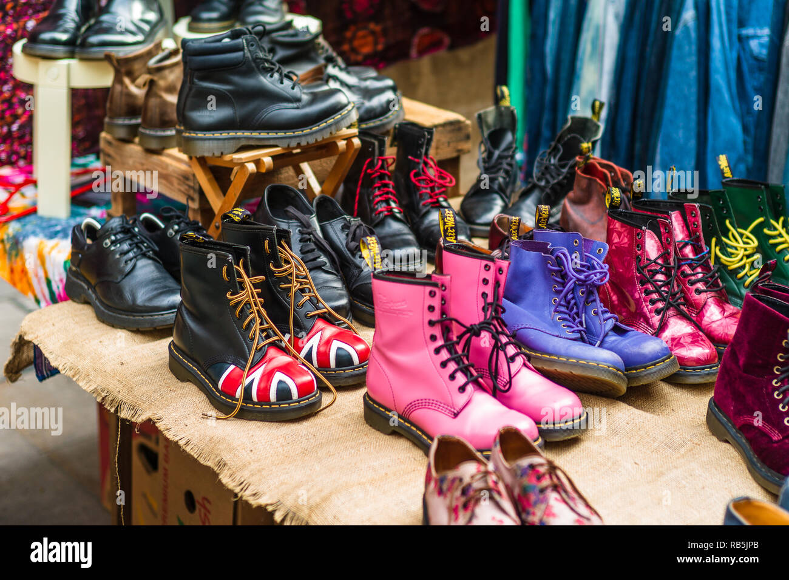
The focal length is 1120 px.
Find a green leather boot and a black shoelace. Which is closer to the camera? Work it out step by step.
Green leather boot: at (723, 245), depth: about 174.0 cm
Black shoelace: at (496, 337), depth: about 143.0 cm
Comparison: 143.0 < 174.0
Closer: black shoelace
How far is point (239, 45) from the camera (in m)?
1.844
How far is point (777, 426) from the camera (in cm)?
136.8
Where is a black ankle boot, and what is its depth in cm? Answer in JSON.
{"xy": [235, 339], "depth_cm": 149.4}
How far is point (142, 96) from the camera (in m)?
2.120
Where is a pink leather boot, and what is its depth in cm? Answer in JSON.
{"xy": [502, 345], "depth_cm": 143.6}
